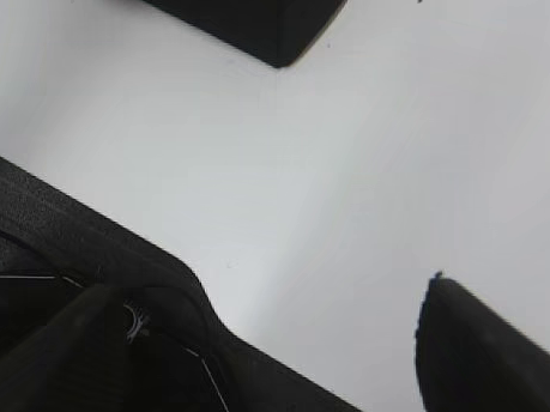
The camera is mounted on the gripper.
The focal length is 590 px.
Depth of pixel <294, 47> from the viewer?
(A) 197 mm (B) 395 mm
(B)
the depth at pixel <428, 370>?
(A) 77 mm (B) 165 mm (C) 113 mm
(C)
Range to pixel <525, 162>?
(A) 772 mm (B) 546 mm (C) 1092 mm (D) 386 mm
(D)
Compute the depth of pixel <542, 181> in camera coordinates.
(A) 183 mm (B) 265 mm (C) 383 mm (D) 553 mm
(C)
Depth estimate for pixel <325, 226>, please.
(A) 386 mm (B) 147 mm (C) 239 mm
(A)
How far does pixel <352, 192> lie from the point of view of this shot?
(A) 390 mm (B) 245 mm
(A)
